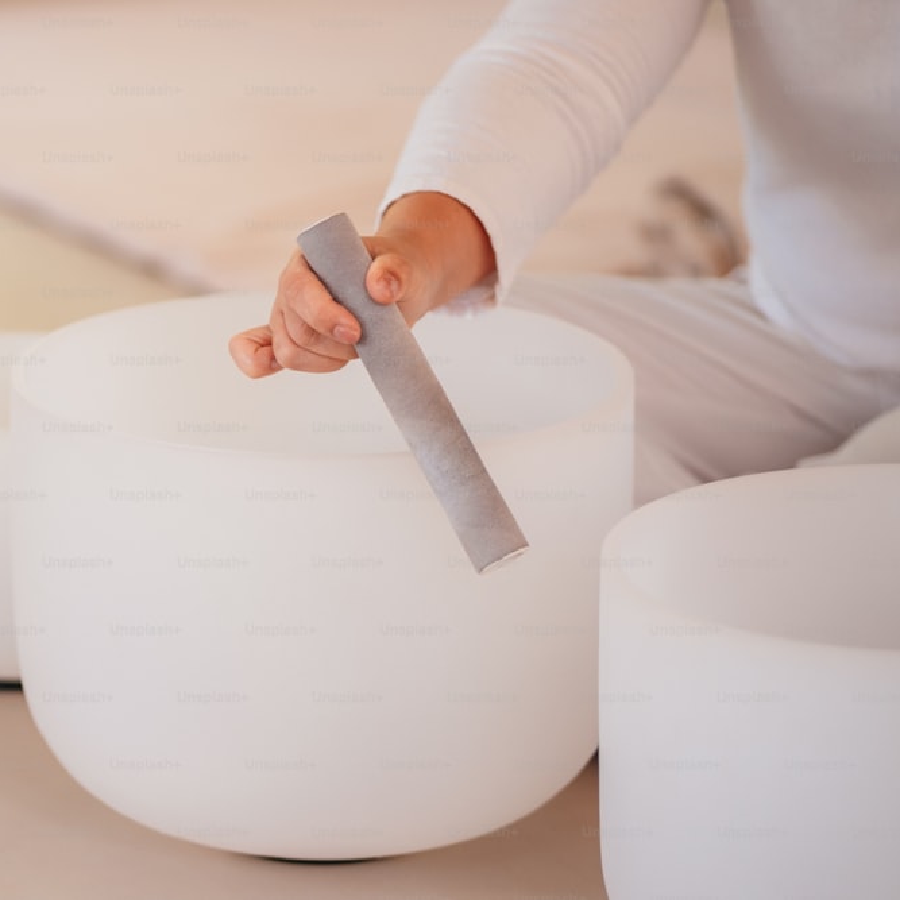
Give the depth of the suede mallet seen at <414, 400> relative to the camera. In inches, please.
Approximately 55.6 in.
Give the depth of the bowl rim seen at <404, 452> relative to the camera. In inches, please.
Approximately 55.4 in.
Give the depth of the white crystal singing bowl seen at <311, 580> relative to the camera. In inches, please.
Approximately 55.4 in.
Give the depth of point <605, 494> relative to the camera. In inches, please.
Approximately 58.5 in.
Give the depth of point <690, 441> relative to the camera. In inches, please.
Approximately 73.3 in.
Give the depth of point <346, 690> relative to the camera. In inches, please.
Approximately 56.0 in.
